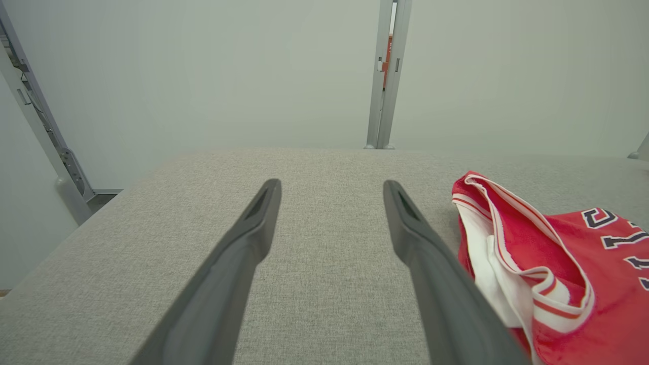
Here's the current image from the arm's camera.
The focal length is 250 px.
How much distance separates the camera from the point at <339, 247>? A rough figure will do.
Roughly 0.25 m.
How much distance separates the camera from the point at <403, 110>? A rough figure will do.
Roughly 0.76 m.
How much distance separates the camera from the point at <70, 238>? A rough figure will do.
Roughly 0.29 m.
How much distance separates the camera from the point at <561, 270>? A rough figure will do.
Roughly 0.20 m.
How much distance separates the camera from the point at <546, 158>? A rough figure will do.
Roughly 0.46 m.
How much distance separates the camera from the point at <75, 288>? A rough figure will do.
Roughly 0.22 m.
